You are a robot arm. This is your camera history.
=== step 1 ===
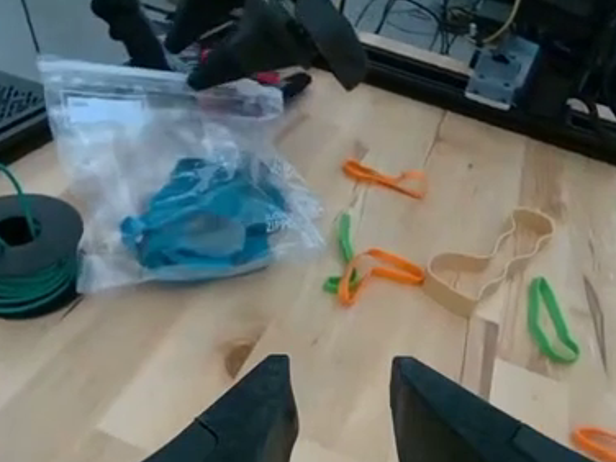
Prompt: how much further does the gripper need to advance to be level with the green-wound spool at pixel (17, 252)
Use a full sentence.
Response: Along where the gripper points, the separation between its tips and the green-wound spool at pixel (17, 252) is 16.7 cm.

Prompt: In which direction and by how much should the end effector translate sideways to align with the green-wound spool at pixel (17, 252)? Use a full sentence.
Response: The side-to-side move that centers the gripper on the green-wound spool at pixel (17, 252) is 15.6 cm left.

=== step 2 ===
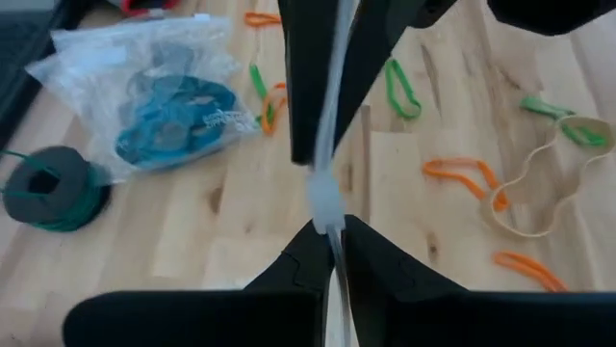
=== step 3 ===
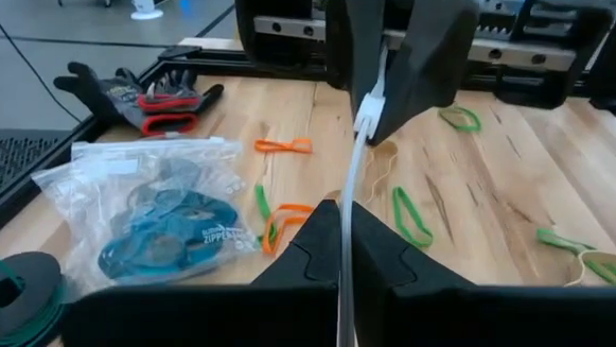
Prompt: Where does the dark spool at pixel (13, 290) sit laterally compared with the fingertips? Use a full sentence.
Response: The sideways correction needed to align the end effector with the dark spool at pixel (13, 290) is 22.9 cm left.

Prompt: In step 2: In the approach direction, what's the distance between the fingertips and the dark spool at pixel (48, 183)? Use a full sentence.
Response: The fingertips would draw even with the dark spool at pixel (48, 183) after a forward move of 14.3 cm.

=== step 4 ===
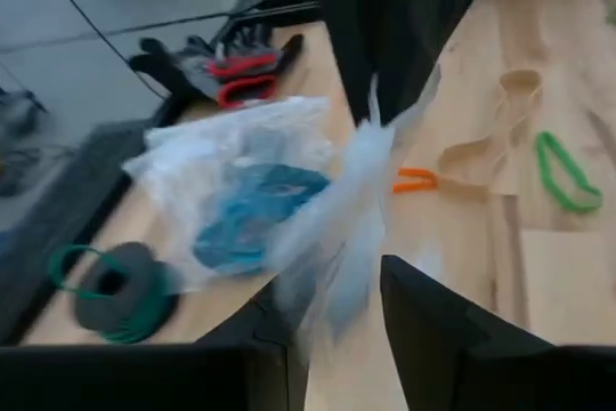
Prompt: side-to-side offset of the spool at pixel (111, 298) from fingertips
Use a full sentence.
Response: The left-right offset of the spool at pixel (111, 298) with respect to the end effector is 15.4 cm left.

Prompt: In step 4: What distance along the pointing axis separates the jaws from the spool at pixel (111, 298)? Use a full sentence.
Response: Looking down the gripper's axis, the fingertips are behind the spool at pixel (111, 298) by 12.0 cm.

